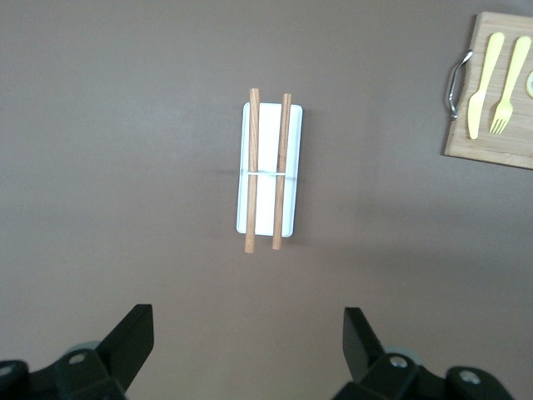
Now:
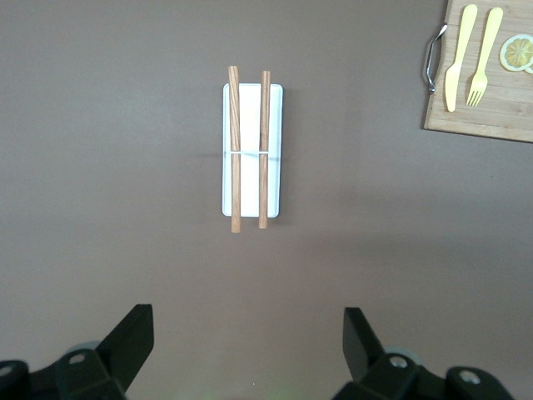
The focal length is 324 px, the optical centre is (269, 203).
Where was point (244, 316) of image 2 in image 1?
[253, 334]
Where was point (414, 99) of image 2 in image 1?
[435, 125]
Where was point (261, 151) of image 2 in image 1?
[278, 172]
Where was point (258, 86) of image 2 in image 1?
[278, 106]
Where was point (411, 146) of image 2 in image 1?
[431, 171]
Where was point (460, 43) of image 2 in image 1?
[486, 71]
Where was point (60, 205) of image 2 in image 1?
[78, 214]
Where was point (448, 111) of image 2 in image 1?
[470, 138]
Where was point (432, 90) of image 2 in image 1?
[454, 116]
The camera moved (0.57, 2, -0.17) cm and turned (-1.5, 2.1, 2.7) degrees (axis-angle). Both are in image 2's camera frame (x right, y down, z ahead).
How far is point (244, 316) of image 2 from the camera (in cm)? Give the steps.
Same point in image 1: (253, 334)
Lens distortion: small
Corrected for the turn = (253, 334) rotated by (1.5, -2.1, -2.7) degrees = (247, 325)
Parallax in y = 325 − 316 = 9 px, too small to triangulate
Depth ≈ 65.1 cm
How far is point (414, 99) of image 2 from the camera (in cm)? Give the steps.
Same point in image 1: (435, 125)
Lens distortion: small
Corrected for the turn = (435, 125) rotated by (1.5, -2.1, -2.7) degrees = (417, 110)
Parallax in y = 110 − 99 = 11 px
Pixels from centre = 110 − 203 = -93 px
Depth = (focal length × move down − pixels from centre × move ahead) ÷ parallax = (324 × 2 − (-93) × (-0.17)) ÷ 11 = (648 − 15.81) ÷ 11 = 632.19 ÷ 11 = 57.5 cm
